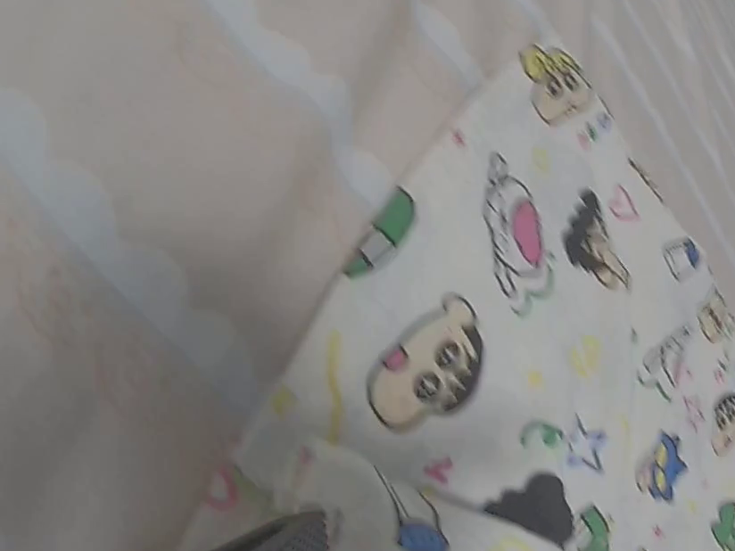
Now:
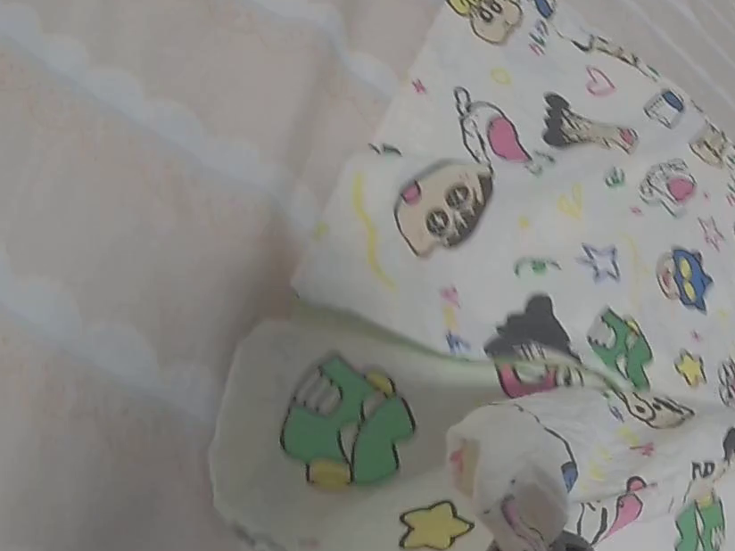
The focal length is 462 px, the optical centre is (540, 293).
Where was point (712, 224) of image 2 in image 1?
[695, 403]
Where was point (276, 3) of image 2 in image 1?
[270, 53]
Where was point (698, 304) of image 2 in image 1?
[667, 494]
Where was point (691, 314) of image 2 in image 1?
[658, 506]
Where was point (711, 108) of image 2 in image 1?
[718, 267]
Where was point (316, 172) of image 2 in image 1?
[261, 322]
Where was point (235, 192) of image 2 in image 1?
[143, 333]
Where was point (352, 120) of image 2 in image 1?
[327, 252]
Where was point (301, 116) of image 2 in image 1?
[260, 233]
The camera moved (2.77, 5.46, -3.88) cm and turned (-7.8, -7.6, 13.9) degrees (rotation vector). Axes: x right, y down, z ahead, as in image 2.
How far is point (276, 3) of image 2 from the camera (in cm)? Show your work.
Same point in image 1: (270, 53)
Lens distortion: too large to triangulate
Depth ≈ 16.7 cm
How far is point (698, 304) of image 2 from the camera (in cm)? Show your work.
Same point in image 1: (667, 494)
Lens distortion: too large to triangulate
Depth ≈ 29.5 cm
